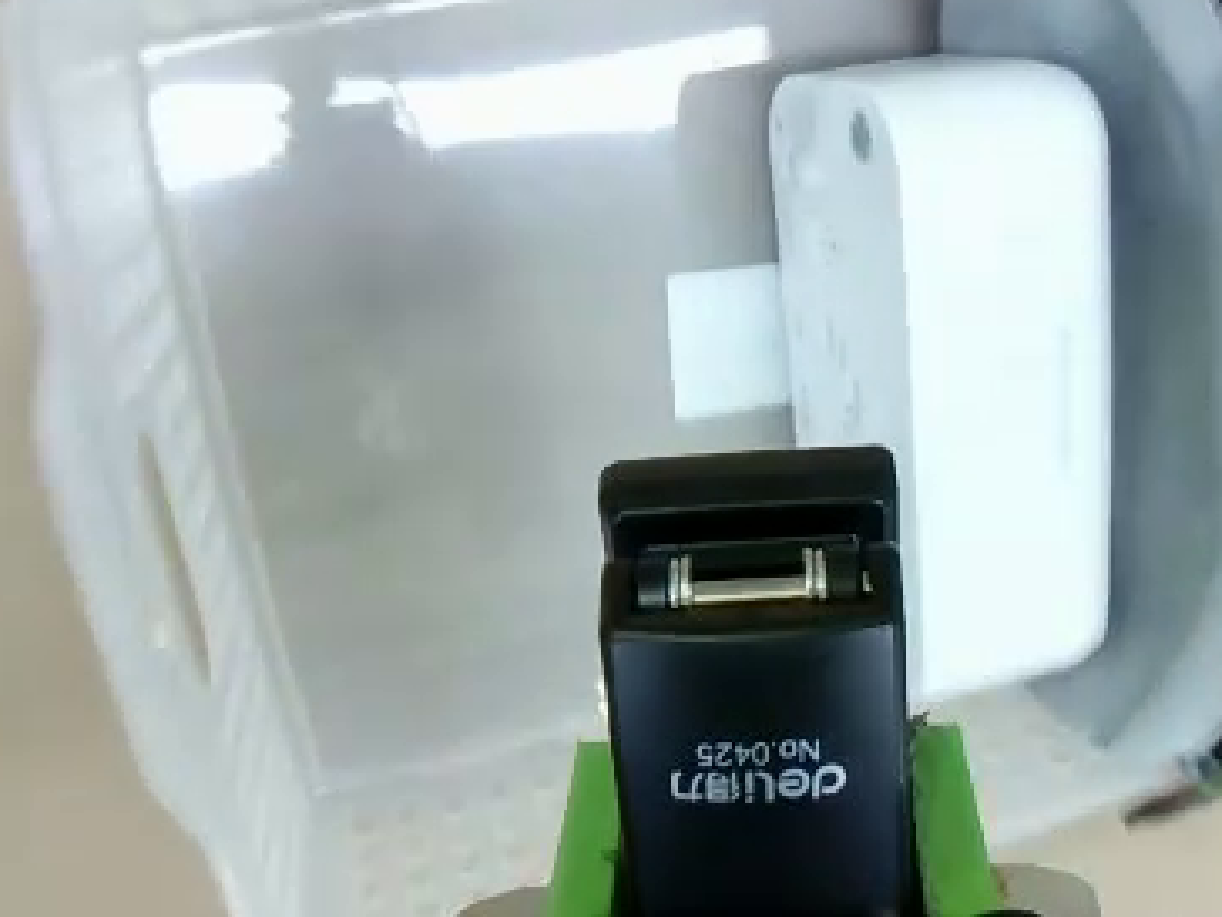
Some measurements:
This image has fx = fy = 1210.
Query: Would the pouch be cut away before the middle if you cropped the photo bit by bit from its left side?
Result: No
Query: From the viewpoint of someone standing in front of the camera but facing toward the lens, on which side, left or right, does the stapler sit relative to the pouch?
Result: Right
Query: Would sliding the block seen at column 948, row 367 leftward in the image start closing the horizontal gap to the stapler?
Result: Yes
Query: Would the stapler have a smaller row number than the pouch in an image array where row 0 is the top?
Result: No
